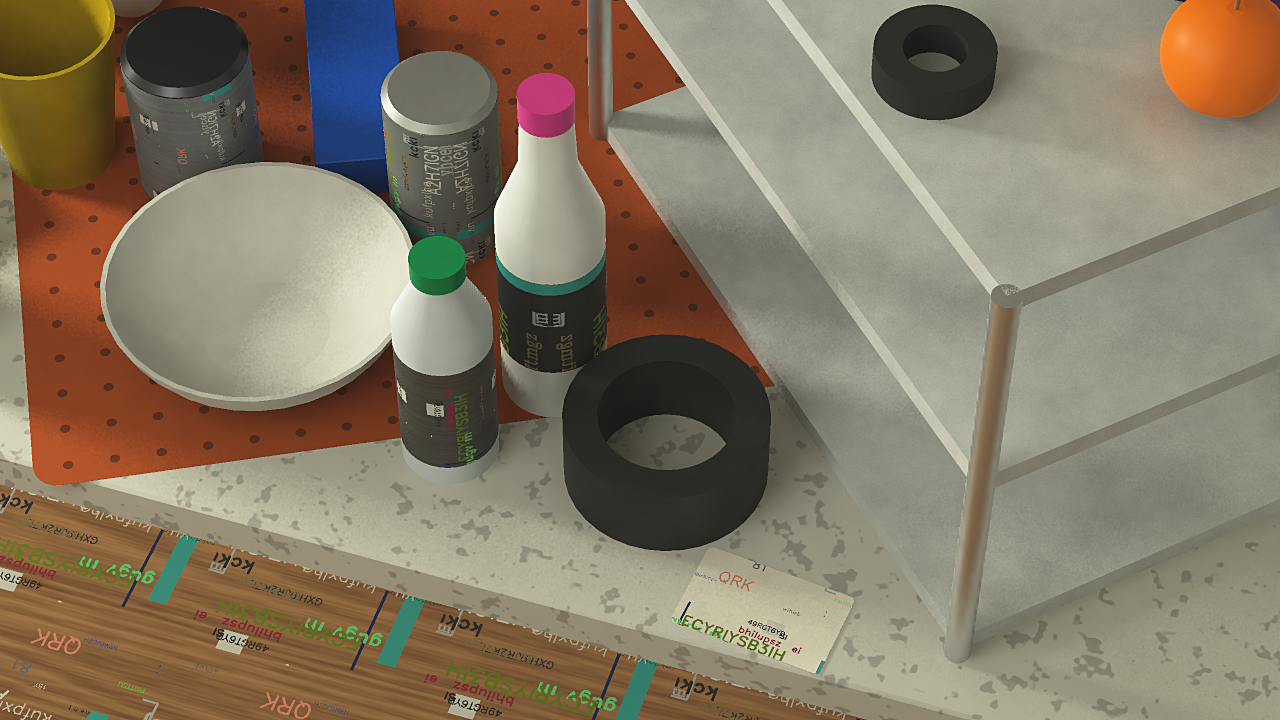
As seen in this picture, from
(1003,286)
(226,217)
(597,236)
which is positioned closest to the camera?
(1003,286)

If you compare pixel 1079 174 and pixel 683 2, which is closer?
pixel 1079 174

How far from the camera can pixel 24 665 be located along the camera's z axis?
9.177ft

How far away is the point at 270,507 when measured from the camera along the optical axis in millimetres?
1740

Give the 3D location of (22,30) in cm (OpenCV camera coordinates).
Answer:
(-36.8, -19.6, 187.6)

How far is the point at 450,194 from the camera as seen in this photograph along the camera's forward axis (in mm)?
1795

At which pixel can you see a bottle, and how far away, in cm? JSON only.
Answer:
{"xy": [549, 254], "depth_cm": 167.2}

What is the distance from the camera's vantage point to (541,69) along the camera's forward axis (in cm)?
195.3

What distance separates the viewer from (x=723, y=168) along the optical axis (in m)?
1.883

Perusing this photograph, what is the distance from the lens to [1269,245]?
5.441ft

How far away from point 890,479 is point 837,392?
0.067m

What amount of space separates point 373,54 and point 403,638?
0.999 m

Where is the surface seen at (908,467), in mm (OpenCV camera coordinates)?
(148, 59, 1741)

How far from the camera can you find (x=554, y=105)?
1.614 metres

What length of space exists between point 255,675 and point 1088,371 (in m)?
1.344

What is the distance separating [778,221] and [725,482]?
0.738 feet

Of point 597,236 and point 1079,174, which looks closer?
point 1079,174

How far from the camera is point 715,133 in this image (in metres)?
1.901
